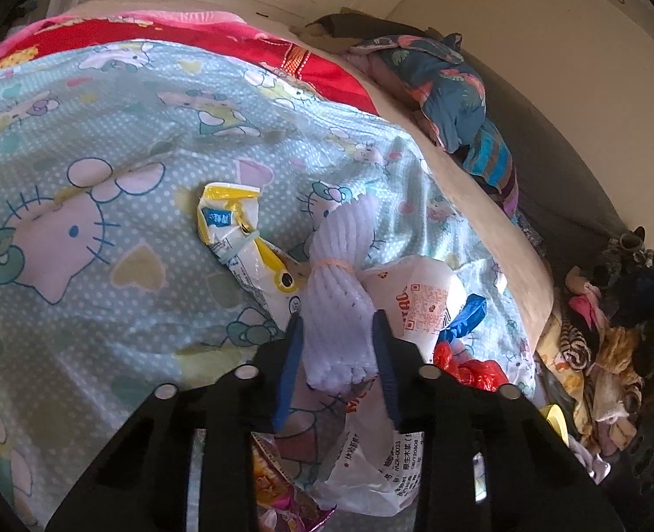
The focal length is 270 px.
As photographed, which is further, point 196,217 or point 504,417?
point 196,217

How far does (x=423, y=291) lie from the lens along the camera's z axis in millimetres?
137

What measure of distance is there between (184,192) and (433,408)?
164 mm

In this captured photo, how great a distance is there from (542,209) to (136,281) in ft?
5.565

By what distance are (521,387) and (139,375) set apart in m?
0.408

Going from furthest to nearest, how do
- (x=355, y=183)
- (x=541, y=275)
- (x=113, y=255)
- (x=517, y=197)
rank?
1. (x=517, y=197)
2. (x=541, y=275)
3. (x=355, y=183)
4. (x=113, y=255)

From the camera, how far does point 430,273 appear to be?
145mm

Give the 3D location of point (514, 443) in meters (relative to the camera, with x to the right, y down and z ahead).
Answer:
(0.047, 0.046, 0.045)

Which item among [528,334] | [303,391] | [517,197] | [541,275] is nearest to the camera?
[303,391]

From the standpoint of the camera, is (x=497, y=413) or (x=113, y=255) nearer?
(x=497, y=413)

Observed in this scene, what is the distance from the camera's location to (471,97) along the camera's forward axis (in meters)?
0.752

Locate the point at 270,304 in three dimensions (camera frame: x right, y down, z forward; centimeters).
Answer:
(-3.3, 2.3, 15.7)

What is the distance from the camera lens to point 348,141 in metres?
0.367

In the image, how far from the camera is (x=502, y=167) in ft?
2.928

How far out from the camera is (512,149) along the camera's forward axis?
1232 millimetres

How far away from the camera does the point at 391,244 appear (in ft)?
0.932

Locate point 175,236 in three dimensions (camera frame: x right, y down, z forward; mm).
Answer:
(-86, -16, 135)

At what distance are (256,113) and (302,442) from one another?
30.1 centimetres

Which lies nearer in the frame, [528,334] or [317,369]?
[317,369]

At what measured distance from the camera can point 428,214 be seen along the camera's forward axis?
1.169 ft

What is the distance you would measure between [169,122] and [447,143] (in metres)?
0.974

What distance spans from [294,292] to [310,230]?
0.258 feet

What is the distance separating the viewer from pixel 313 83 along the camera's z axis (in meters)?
0.427
